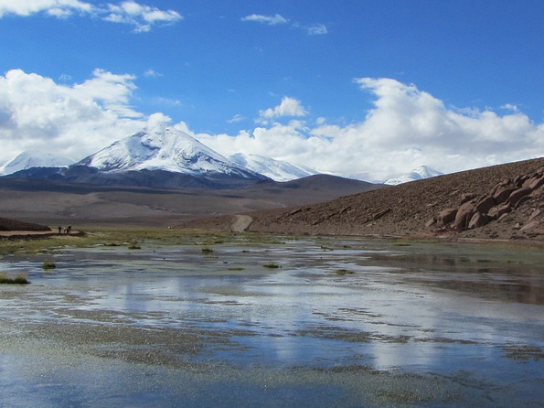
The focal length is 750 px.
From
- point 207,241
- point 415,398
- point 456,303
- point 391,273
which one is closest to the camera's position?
point 415,398

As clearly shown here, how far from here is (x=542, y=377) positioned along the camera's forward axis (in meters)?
12.1

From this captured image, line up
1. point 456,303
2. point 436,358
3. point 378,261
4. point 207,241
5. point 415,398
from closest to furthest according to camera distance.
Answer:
1. point 415,398
2. point 436,358
3. point 456,303
4. point 378,261
5. point 207,241

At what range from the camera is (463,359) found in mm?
13583

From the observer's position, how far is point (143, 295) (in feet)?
80.9

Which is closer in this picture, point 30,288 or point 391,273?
point 30,288

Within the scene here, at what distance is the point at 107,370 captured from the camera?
12.9m

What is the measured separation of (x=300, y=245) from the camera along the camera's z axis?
66.4 m

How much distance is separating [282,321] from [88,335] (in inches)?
186

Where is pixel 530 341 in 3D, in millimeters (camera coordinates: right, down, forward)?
(5490, 2932, 15400)

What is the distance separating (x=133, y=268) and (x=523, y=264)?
68.1 feet

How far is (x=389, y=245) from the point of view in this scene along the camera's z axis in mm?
66614

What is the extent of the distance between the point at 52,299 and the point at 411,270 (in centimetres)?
1899

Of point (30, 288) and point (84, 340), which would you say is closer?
point (84, 340)

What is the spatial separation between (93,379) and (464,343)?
24.3 feet

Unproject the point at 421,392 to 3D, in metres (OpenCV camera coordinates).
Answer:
(2.27, 2.86, 11.21)

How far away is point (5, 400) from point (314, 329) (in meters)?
7.90

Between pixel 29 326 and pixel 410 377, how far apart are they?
936 centimetres

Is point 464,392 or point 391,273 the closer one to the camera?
point 464,392

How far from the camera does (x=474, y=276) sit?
32.2 m

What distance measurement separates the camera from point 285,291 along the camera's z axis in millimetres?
26118

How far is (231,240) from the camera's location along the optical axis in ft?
249

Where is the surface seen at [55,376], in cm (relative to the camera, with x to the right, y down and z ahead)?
(-339, 274, 1251)
